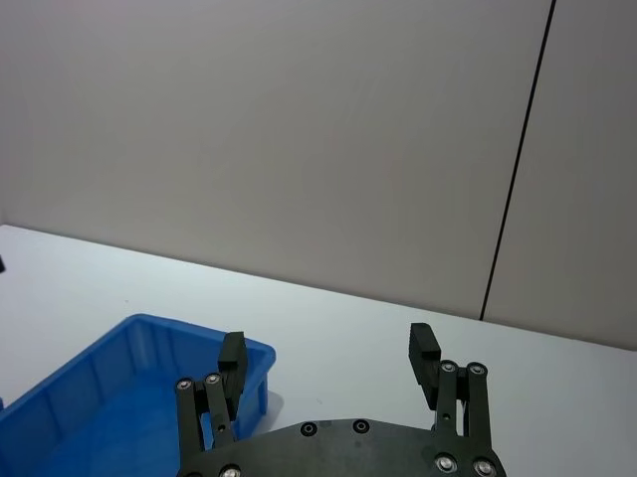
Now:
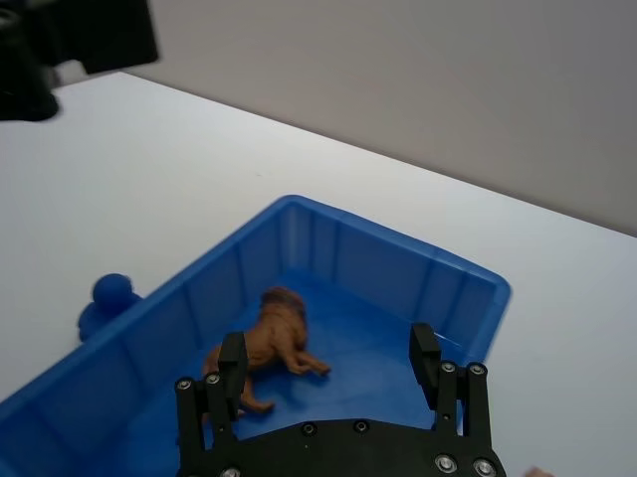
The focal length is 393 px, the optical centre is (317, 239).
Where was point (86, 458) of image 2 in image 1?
out of view
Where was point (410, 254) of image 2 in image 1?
[216, 342]
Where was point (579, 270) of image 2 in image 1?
[359, 334]
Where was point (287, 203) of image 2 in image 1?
[133, 320]
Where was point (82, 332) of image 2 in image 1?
out of view
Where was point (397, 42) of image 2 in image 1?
[223, 191]
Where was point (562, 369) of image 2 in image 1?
[335, 403]
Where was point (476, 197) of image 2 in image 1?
[295, 292]
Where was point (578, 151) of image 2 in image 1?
[351, 252]
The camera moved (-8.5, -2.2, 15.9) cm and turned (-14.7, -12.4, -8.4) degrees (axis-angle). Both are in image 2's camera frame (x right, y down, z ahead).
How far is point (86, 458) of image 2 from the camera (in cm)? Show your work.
In image 1: out of view, so can't triangulate
Estimated depth ≈ 22.0 cm
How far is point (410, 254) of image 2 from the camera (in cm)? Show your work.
In image 1: (216, 342)
Lens distortion: small
With the camera's turn undone = (216, 342) rotated by (14.7, 12.4, 8.4) degrees = (299, 229)
Parallax in x = 299 - 410 = -111 px
Pixels from centre = 299 - 317 = -18 px
Depth = (focal length * move right - pixels from centre * move ahead) / parallax = (393 * (-8.5) - (-18) * 15.9) / (-111) = (-3340.5 - (-286.2)) / (-111) = -3054.3 / (-111) = 27.5 cm
